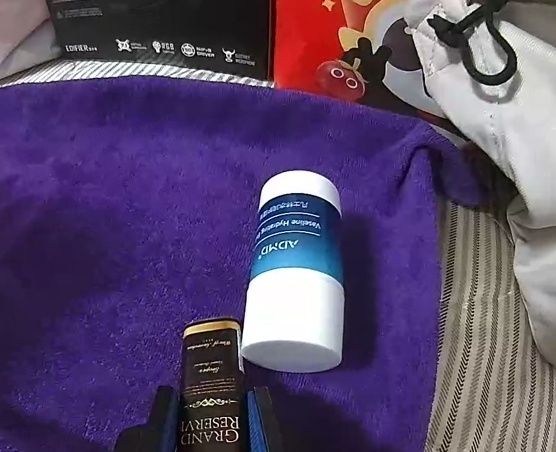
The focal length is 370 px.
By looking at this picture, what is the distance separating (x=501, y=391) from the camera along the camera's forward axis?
14.3 centimetres

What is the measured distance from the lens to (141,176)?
0.20m

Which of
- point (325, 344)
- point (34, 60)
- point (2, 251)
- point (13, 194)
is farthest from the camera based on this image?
point (34, 60)

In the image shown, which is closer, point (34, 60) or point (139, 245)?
point (139, 245)

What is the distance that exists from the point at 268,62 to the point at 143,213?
0.515 feet

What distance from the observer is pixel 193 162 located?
203 mm

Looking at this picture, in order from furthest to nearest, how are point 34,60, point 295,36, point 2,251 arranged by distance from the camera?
point 34,60, point 295,36, point 2,251

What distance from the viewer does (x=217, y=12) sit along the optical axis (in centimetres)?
23.8

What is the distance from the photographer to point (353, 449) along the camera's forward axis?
116 millimetres

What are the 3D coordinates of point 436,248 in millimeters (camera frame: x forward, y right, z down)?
(143, 65, 6)

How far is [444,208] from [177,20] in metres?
0.23

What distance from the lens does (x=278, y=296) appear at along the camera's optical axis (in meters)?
0.12

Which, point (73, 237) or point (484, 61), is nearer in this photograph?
point (484, 61)

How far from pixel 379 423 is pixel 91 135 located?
0.738ft

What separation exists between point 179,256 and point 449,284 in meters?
0.14

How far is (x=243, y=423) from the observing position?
0.10 meters

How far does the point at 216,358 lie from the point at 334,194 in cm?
8.0

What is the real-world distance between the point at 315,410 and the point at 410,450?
0.04 metres

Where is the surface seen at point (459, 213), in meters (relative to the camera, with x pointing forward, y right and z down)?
(0.206, 0.110, -0.012)

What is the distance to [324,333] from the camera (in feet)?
0.37

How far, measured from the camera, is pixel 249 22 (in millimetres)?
240

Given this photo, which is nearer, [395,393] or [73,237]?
[395,393]

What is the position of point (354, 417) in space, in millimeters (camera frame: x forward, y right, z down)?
(125, 32, 70)
